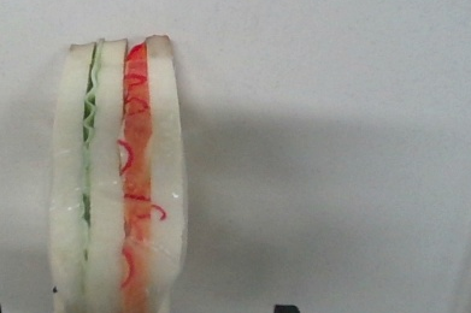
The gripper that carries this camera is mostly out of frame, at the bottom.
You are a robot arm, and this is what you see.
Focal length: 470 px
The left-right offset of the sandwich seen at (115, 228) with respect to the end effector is 0.9 cm left.
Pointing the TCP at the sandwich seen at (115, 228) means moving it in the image up.
